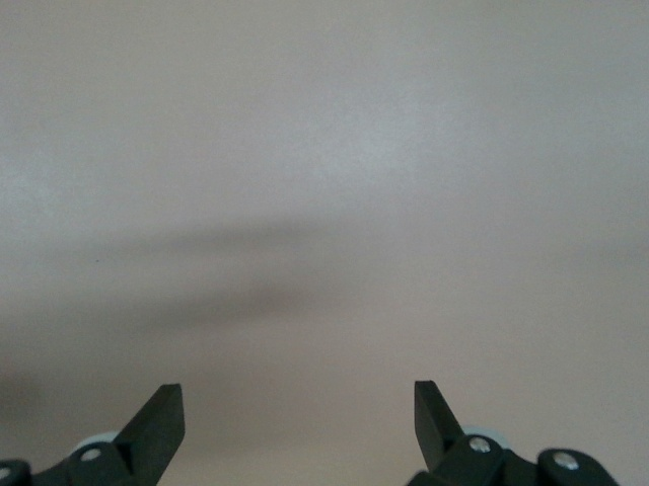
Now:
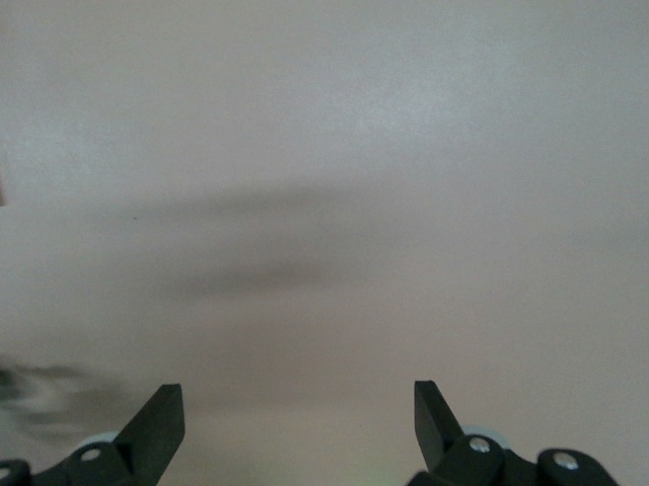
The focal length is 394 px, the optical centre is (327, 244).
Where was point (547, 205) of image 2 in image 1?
[488, 243]
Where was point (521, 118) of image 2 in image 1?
[461, 167]
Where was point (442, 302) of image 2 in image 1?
[398, 336]
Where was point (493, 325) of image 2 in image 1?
[446, 357]
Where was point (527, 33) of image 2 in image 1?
[461, 94]
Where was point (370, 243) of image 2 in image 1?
[328, 282]
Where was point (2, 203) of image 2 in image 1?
out of view
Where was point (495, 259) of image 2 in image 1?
[445, 295]
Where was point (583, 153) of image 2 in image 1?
[516, 197]
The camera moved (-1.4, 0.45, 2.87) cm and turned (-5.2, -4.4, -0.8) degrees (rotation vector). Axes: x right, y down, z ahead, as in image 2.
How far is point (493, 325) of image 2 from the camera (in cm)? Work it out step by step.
Match in image 1: (446, 357)
Lens distortion: small
Without the rotation = (446, 357) rotated by (5.2, 4.4, 0.8) degrees = (475, 323)
Disparity in x = 475 - 493 = -18 px
Pixels from centre = 475 - 327 = 148 px
Depth = (focal length * move right - pixels from centre * move ahead) / disparity = (394 * (-1.4) - 148 * 2.87) / (-18) = (-551.6 - 424.76) / (-18) = -976.36 / (-18) = 54.2 cm
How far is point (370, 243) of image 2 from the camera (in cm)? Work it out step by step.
Match in image 1: (328, 282)
Lens distortion: small
Without the rotation = (328, 282) rotated by (5.2, 4.4, 0.8) degrees = (358, 246)
Disparity in x = 358 - 370 = -12 px
Pixels from centre = 358 - 327 = 31 px
Depth = (focal length * move right - pixels from centre * move ahead) / disparity = (394 * (-1.4) - 31 * 2.87) / (-12) = (-551.6 - 88.97) / (-12) = -640.57 / (-12) = 53.4 cm
